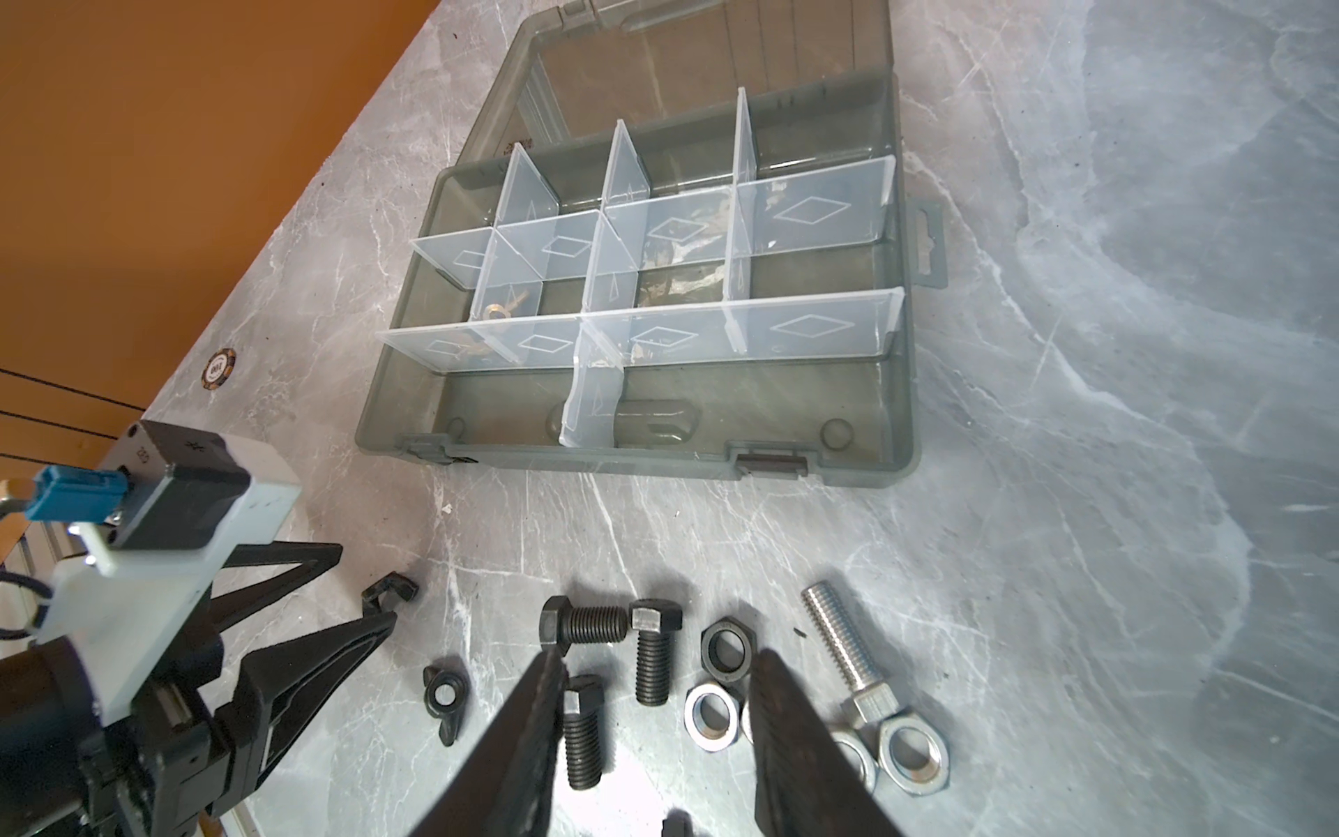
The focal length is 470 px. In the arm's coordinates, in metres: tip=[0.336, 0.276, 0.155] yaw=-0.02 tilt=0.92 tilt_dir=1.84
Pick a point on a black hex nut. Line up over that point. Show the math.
Black hex nut: pixel (727, 650)
Spot straight below the gripper: (755, 641)
Gap right in the picture: about -0.013 m
Gap up in the picture: about -0.003 m
Picture right, in the arm's axes = (cos(yaw), sin(yaw)) = (cos(-0.02), sin(-0.02)) = (1.000, -0.020)
Picture up, in the arm's axes = (-sin(yaw), cos(yaw)) = (0.020, 1.000)
Move = gap right * picture right + gap up * picture up = -0.013 * (1.000, -0.020) + (-0.003) * (0.020, 1.000) = (-0.013, -0.003) m
New position = tip + move = (0.336, 0.276) + (-0.013, -0.003) = (0.323, 0.273) m
Length of the move = sqrt((-0.013)^2 + (-0.003)^2) = 0.013 m
Already lined up (within 0.02 m)? 0.013 < 0.02, so yes
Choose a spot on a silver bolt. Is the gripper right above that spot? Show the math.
Silver bolt: pixel (845, 657)
Spot straight below the gripper: (755, 641)
Gap right in the picture: about 0.038 m
Gap up in the picture: about -0.004 m
Picture right, in the arm's axes = (cos(yaw), sin(yaw)) = (cos(-0.02), sin(-0.02)) = (1.000, -0.020)
Picture up, in the arm's axes = (-sin(yaw), cos(yaw)) = (0.020, 1.000)
Move = gap right * picture right + gap up * picture up = 0.038 * (1.000, -0.020) + (-0.004) * (0.020, 1.000) = (0.038, -0.005) m
New position = tip + move = (0.336, 0.276) + (0.038, -0.005) = (0.374, 0.271) m
Length of the move = sqrt(0.038^2 + (-0.005)^2) = 0.038 m
Lined up (within 0.02 m)? 0.038 >= 0.02, so no
